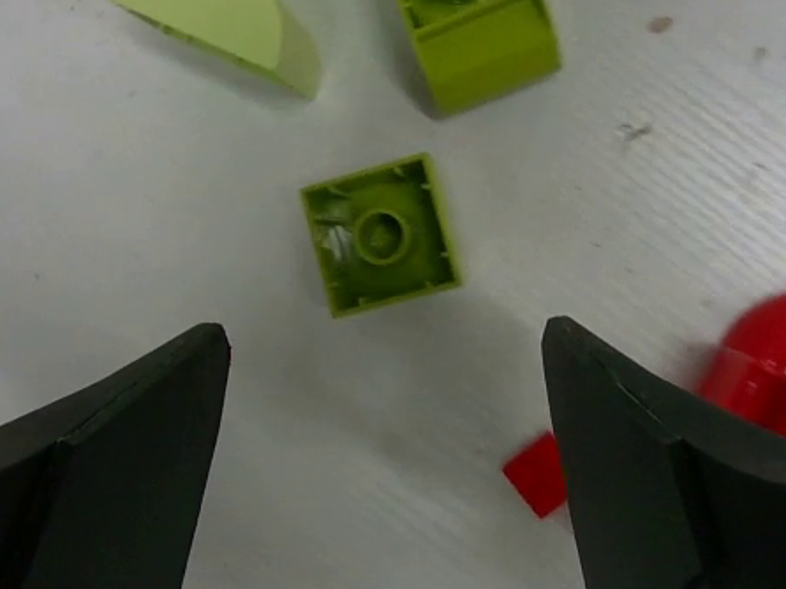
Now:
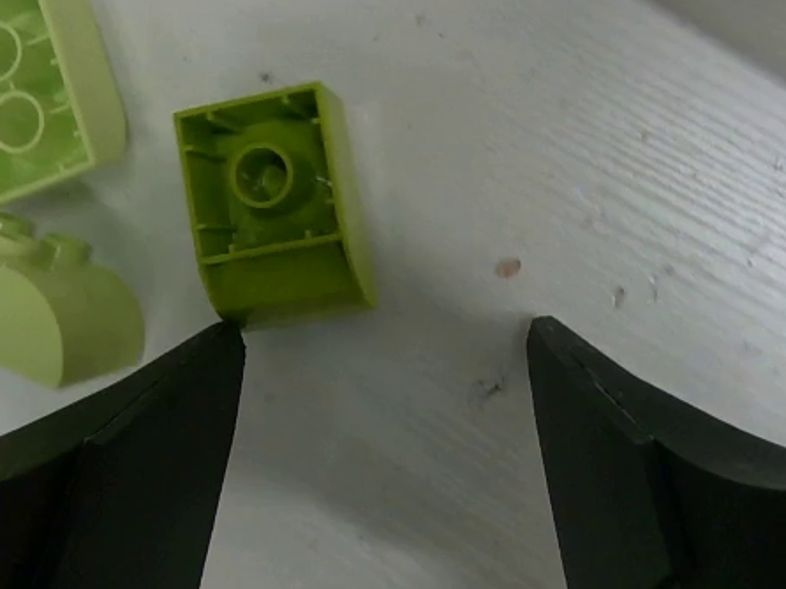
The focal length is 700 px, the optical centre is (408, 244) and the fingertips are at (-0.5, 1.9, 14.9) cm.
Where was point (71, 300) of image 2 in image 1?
[283, 9]
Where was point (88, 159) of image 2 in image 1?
out of view
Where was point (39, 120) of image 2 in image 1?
out of view
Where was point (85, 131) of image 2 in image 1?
out of view
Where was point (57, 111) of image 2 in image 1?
out of view
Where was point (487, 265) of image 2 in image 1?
[642, 22]
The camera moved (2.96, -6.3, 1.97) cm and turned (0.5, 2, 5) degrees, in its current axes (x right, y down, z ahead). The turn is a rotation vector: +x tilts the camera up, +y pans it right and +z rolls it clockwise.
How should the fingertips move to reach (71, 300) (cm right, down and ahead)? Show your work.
In image 1: (283, 9)
Lens distortion: small
Corrected for the turn = (283, 9) rotated by (-0.5, -2, -5) degrees = (238, 27)
Disparity in y = 27 − 300 = -273 px
Pixels from centre = 27 − 244 = -217 px
Depth = (focal length × move down − pixels from centre × move ahead) / disparity = (700 × (-6.3) − (-217) × 1.97) / (-273) = (-4410 − (-427.49)) / (-273) = -3982.51 / (-273) = 14.6 cm
Right of the camera = (x − centre x) × depth / focal length = (71 − 408) × 14.6 / 700 = -7.0 cm
Down from the camera = (y − centre y) × depth / focal length = (300 − 244) × 14.6 / 700 = 1.2 cm
Offset = (right, down, depth) − fingertips = (-7.0, 1.2, 14.6) − (-0.5, 1.9, 14.9) = (-6.5, -0.7, -0.3) cm
If I closed now, would that point be between the fingertips? no
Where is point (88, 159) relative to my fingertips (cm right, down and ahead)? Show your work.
In image 1: out of view, so can't triangulate
Depth by eye ≈ 14.2 cm
Right of the camera = (x − centre x) × depth / focal length = (88 − 408) × 14.2 / 700 = -6.5 cm
Down from the camera = (y − centre y) × depth / focal length = (159 − 244) × 14.2 / 700 = -1.7 cm
Offset = (right, down, depth) − fingertips = (-6.5, -1.7, 14.2) − (-0.5, 1.9, 14.9) = (-6.0, -3.6, -0.7) cm
If I closed now, would that point be between the fingertips? no
